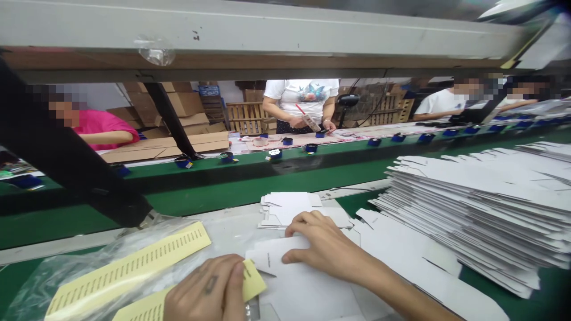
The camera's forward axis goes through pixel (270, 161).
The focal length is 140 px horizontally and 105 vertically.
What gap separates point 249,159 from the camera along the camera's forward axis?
672mm

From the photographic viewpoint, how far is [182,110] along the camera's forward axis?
195.0cm

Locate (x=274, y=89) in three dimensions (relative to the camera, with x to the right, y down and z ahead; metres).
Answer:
(0.023, -0.588, 0.867)

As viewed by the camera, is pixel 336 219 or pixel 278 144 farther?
pixel 278 144

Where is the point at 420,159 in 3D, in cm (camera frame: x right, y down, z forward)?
(35.5, -0.5, 33.3)

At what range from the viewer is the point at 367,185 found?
45.7 cm

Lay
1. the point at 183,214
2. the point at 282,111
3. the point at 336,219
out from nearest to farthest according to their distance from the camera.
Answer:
the point at 336,219, the point at 183,214, the point at 282,111

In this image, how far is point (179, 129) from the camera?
0.58 m

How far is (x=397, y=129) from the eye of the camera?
1078 millimetres

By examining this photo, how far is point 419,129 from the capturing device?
1.09 m

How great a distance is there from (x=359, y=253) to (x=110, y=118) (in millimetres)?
1474

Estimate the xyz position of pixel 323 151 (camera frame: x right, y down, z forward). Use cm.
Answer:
(27.2, -6.6, 72.9)

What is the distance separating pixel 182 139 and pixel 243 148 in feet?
0.96

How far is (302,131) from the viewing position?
103.1cm

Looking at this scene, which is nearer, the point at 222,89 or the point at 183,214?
the point at 183,214

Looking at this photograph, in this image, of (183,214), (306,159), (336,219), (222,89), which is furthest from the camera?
(222,89)

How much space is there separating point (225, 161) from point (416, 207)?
651mm

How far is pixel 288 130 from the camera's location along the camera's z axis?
1033 millimetres

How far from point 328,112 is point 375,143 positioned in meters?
0.45

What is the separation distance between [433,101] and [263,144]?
71.15 inches

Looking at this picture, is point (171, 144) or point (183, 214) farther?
point (171, 144)

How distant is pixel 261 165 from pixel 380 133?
3.035ft

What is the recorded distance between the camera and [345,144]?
2.642 ft
